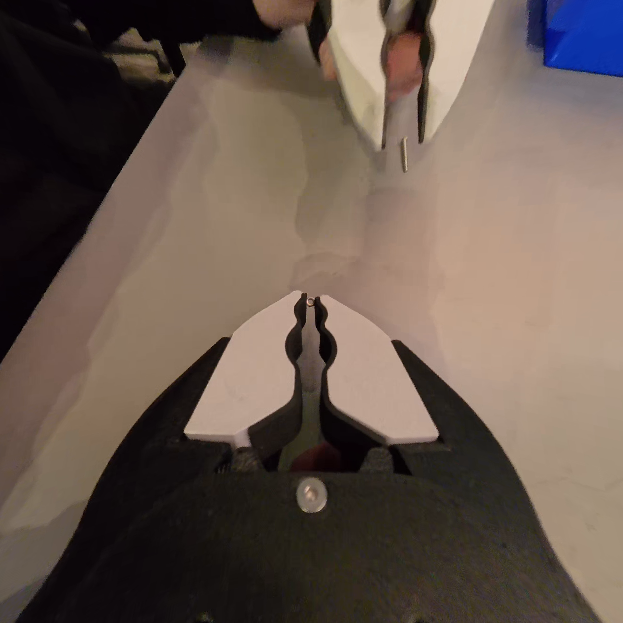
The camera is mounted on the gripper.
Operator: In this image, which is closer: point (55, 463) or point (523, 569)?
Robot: point (523, 569)
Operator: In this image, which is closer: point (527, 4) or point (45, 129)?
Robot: point (45, 129)
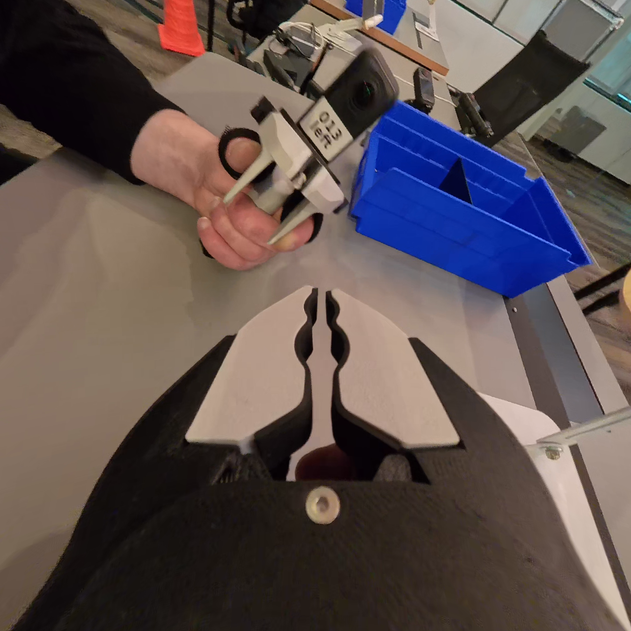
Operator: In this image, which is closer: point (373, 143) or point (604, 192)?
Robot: point (373, 143)
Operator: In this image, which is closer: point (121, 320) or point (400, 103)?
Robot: point (121, 320)
